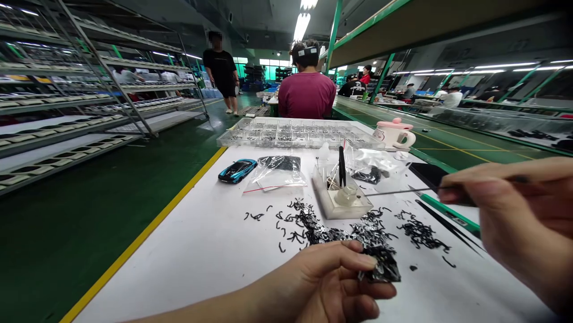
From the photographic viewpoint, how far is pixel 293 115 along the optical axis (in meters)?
1.066

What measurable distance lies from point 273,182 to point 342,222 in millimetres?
150

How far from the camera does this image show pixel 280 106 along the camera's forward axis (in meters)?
1.108

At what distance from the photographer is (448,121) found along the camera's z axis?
0.991m

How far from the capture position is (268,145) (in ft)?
1.431

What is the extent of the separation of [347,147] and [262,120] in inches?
18.60

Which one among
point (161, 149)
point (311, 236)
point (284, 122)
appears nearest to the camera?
point (311, 236)

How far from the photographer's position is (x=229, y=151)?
40.7cm

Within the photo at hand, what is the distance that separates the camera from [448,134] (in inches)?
29.42

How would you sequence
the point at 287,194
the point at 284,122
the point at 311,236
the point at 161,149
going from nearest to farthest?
the point at 311,236
the point at 287,194
the point at 284,122
the point at 161,149

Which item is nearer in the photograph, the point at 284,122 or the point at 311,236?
the point at 311,236

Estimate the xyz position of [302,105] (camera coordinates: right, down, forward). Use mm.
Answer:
(71, -514, 992)

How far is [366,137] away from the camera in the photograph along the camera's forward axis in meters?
0.530

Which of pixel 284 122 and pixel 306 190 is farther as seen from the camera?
pixel 284 122

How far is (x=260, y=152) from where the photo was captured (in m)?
0.415

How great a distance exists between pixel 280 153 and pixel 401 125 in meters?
0.415

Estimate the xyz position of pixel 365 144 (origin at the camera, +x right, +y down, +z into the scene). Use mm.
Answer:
(237, -72, 464)

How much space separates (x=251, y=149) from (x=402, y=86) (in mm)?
8958

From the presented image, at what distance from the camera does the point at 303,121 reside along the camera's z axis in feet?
2.186

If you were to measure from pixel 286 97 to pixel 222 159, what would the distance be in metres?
0.879

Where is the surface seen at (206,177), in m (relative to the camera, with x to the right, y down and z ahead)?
(-0.179, 0.043, 0.297)

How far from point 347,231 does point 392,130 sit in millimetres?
449

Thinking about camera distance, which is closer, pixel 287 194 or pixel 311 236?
pixel 311 236
